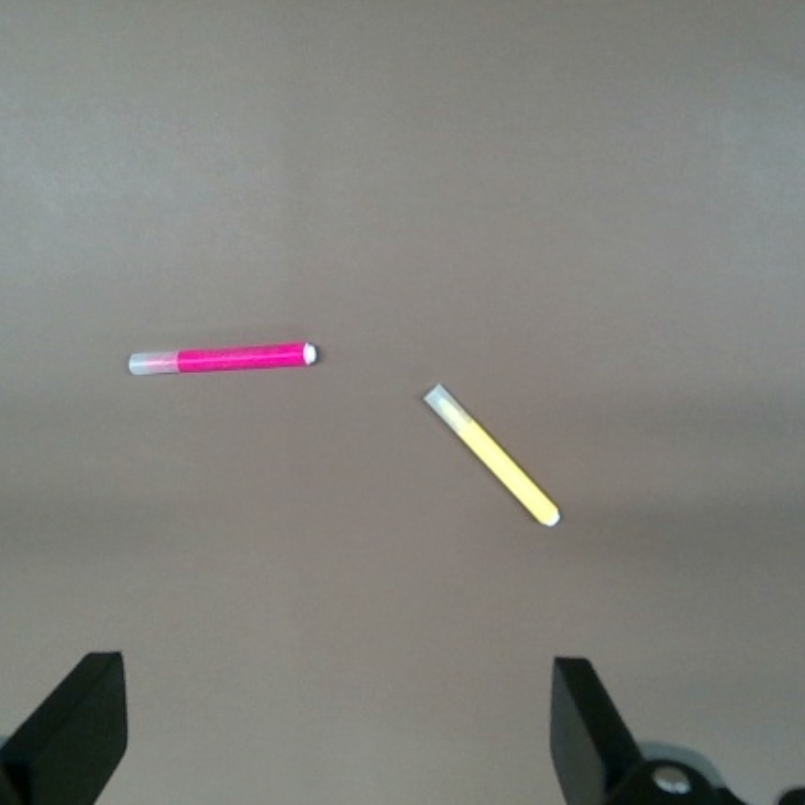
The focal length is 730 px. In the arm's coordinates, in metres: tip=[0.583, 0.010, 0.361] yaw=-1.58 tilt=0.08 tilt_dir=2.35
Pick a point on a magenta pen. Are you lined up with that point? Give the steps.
Magenta pen: pixel (283, 352)
Spot straight below the gripper: (404, 405)
Offset right in the picture: about -0.084 m
Offset up in the picture: about 0.039 m
Picture right, in the arm's axes = (cos(yaw), sin(yaw)) = (cos(-1.58), sin(-1.58)) = (-0.009, -1.000)
Picture up, in the arm's axes = (-sin(yaw), cos(yaw)) = (1.000, -0.009)
Move = offset right * picture right + offset up * picture up = -0.084 * (-0.009, -1.000) + 0.039 * (1.000, -0.009) = (0.040, 0.084) m
New position = tip + move = (0.583, 0.010) + (0.040, 0.084) = (0.623, 0.094) m
Length of the move = sqrt(0.040^2 + 0.084^2) = 0.093 m
Lined up (within 0.02 m)? 0.093 >= 0.02, so no
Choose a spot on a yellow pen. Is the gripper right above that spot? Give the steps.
Yellow pen: pixel (440, 399)
Spot straight below the gripper: (404, 405)
Offset right in the picture: about 0.026 m
Offset up in the picture: about 0.004 m
Picture right, in the arm's axes = (cos(yaw), sin(yaw)) = (cos(-1.58), sin(-1.58)) = (-0.009, -1.000)
Picture up, in the arm's axes = (-sin(yaw), cos(yaw)) = (1.000, -0.009)
Move = offset right * picture right + offset up * picture up = 0.026 * (-0.009, -1.000) + 0.004 * (1.000, -0.009) = (0.004, -0.026) m
New position = tip + move = (0.583, 0.010) + (0.004, -0.026) = (0.587, -0.016) m
Length of the move = sqrt(0.004^2 + (-0.026)^2) = 0.026 m
Lined up (within 0.02 m)? 0.026 >= 0.02, so no
